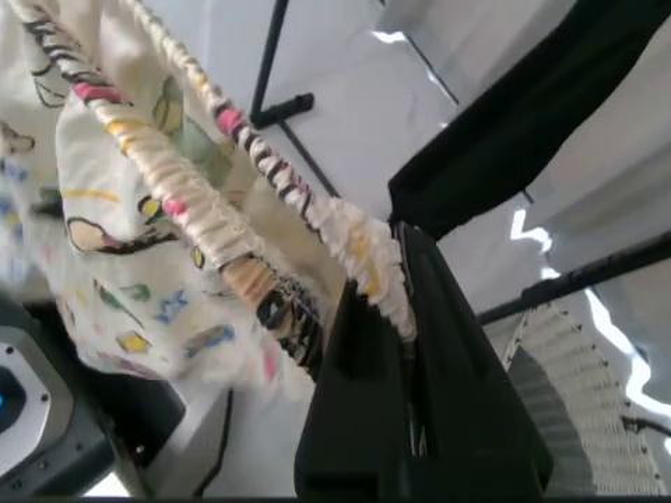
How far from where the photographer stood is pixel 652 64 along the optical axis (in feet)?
3.400

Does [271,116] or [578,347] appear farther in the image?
[271,116]

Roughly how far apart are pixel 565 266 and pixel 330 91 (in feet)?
2.924

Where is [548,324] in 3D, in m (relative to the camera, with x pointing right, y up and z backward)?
(0.398, -0.137, -0.827)

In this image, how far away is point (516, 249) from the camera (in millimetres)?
1374

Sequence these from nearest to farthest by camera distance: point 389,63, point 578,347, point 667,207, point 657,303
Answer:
point 578,347
point 667,207
point 657,303
point 389,63

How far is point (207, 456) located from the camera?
71.5cm

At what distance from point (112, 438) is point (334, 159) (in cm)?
93.8

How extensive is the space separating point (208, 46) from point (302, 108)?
0.308 m

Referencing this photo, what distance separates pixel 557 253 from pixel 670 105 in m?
0.503

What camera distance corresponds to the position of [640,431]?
738 millimetres

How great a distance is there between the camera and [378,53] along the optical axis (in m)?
1.468

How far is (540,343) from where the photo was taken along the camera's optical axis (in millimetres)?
871

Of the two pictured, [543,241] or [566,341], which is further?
[543,241]

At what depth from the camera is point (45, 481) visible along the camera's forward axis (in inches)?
18.07

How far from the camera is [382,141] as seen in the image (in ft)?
4.448

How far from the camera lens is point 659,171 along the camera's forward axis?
1.071 m

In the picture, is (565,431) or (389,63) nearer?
(565,431)

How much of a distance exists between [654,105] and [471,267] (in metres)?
0.608

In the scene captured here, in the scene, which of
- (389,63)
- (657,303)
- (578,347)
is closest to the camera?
(578,347)

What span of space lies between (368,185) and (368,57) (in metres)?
0.464

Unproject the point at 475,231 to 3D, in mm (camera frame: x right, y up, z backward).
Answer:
(425, 61, -1353)

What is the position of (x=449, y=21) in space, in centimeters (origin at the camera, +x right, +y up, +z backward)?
(35.7, 72.0, -139.8)
